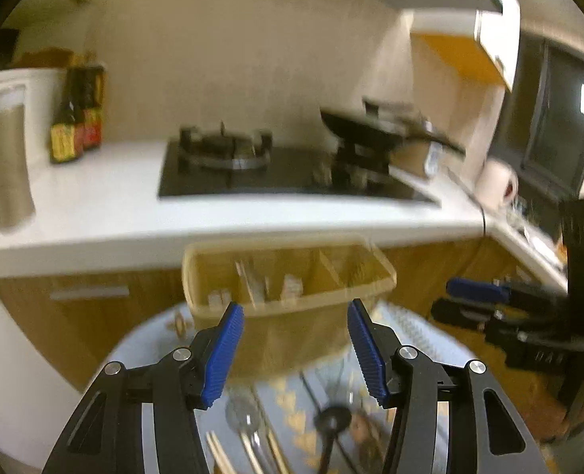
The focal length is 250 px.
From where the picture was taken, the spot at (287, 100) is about 78.7 centimeters away.
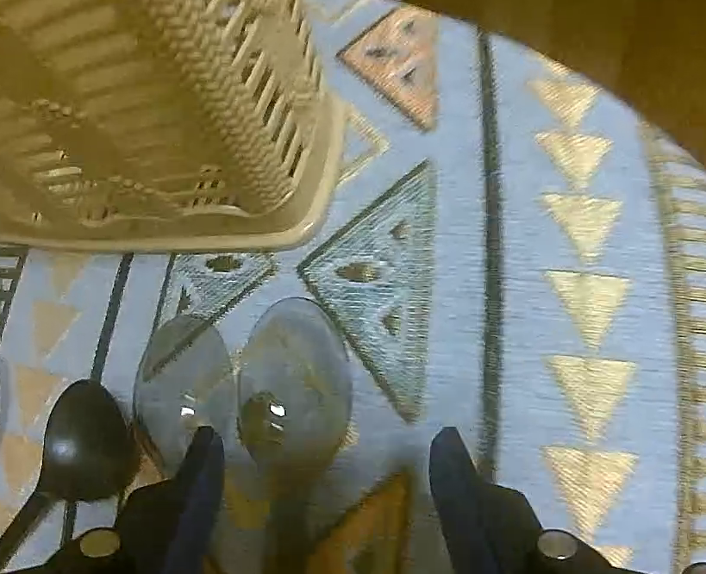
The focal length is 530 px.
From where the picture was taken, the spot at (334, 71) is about 21.8 centimeters away.
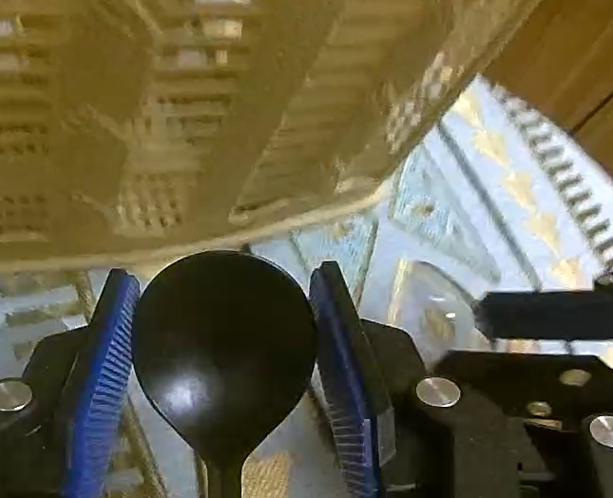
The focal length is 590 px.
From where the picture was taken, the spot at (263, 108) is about 14.8 centimeters away.
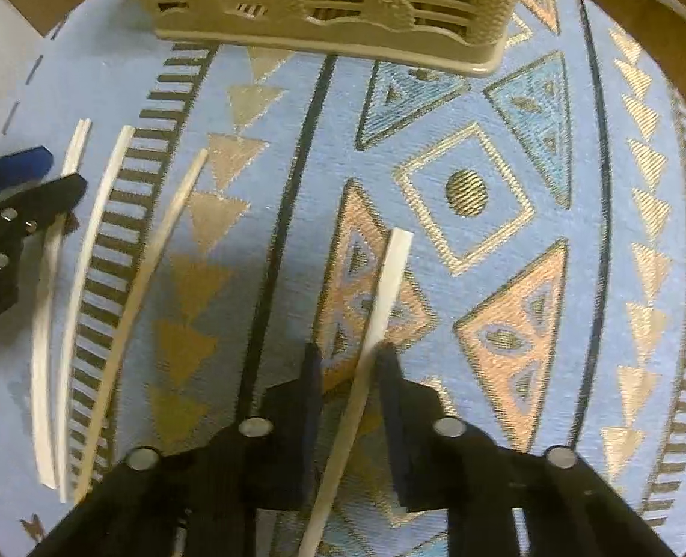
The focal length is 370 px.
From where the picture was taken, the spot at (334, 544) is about 12.3 centimeters away.
